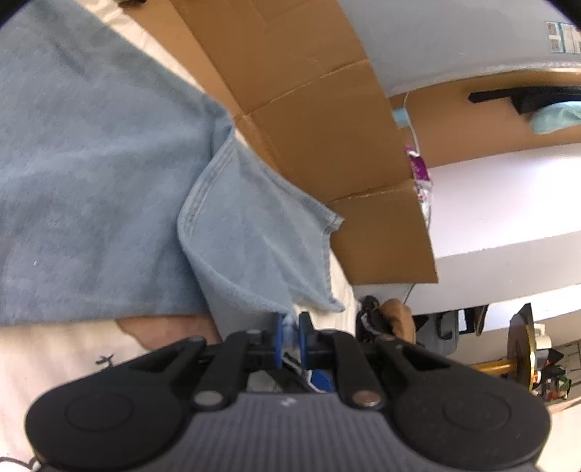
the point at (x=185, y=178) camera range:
0.24 metres
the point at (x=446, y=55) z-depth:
0.31 metres
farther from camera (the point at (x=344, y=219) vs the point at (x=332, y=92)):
the point at (x=344, y=219)
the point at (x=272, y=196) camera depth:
0.37 metres
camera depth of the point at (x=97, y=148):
0.16 metres
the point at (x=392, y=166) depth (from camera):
0.40 metres
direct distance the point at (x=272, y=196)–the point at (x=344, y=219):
0.18 metres
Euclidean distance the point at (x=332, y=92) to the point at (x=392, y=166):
0.15 metres
